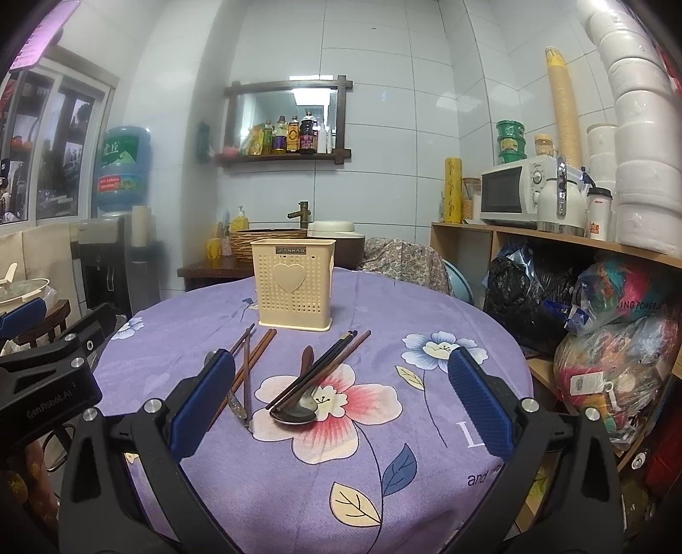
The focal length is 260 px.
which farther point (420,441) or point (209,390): point (420,441)
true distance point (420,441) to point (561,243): 3ft
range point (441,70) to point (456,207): 3ft
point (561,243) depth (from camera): 2ft
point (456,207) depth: 4ft
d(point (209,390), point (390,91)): 6ft
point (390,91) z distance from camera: 4ft
